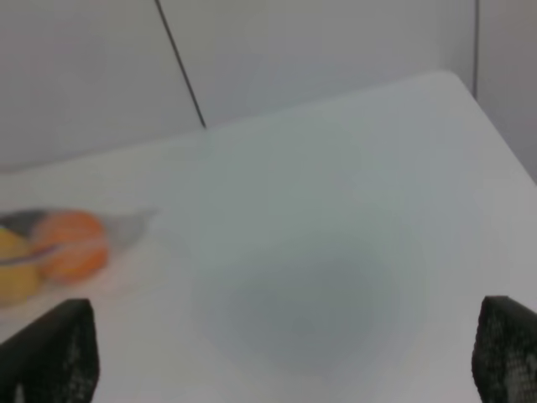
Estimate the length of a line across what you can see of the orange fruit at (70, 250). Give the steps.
Actual size: about 7.5 cm
Opposite edges: (63, 212), (76, 281)
Size in the image = sqrt((76 - 63)^2 + (281 - 212)^2) = 70 px
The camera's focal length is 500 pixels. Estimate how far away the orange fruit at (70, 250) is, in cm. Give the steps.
Distance from the camera = focal length * actual size / size in the image = 500 * 7.5 / 70 = 53.6 cm
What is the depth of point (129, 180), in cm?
65.6
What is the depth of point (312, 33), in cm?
63.1
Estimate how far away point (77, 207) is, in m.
0.64
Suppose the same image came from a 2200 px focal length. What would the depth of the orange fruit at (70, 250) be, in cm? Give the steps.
Distance from the camera = focal length * actual size / size in the image = 2200 * 7.5 / 70 = 235.7 cm
